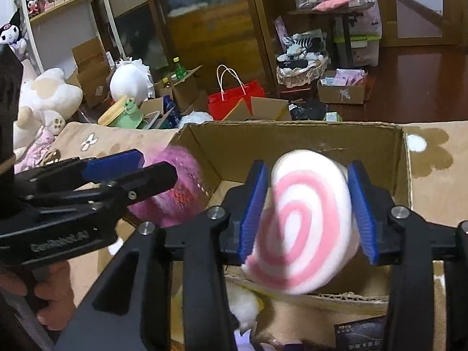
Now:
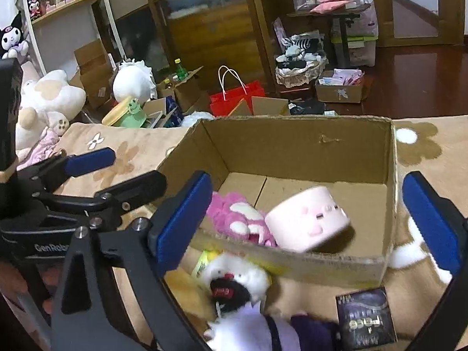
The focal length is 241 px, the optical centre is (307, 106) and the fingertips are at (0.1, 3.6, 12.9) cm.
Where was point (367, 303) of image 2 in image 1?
[369, 335]
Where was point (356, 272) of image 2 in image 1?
[361, 307]
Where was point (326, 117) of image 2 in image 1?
[327, 123]
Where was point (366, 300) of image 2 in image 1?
[368, 331]
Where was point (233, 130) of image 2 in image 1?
[224, 136]
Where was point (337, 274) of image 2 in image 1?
[339, 305]
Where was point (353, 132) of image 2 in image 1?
[358, 140]
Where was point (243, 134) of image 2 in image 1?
[235, 140]
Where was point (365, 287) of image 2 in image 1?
[369, 315]
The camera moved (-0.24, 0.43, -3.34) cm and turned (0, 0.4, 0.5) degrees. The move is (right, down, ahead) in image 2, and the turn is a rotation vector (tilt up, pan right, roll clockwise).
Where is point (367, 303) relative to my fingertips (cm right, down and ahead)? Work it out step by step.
Match in image 1: (369, 335)
Lens distortion: too large to triangulate
Estimated depth ≈ 15.4 cm
Right of the camera ≈ 5.3 cm
Down from the camera ≈ 17.5 cm
Offset = (right, down, depth) − fingertips = (5.3, 17.5, 15.4) − (0.1, 3.6, 12.9) = (5.2, 13.9, 2.5) cm
Between the fingers? no
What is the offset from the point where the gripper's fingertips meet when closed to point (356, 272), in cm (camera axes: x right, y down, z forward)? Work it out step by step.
Match in image 1: (361, 307)
Lens distortion: too large to triangulate
Estimated depth ≈ 14.2 cm
Right of the camera ≈ 3.6 cm
Down from the camera ≈ 12.1 cm
Offset = (right, down, depth) − fingertips = (3.6, 12.1, 14.2) − (0.1, 3.6, 12.9) = (3.5, 8.5, 1.3) cm
Between the fingers? no
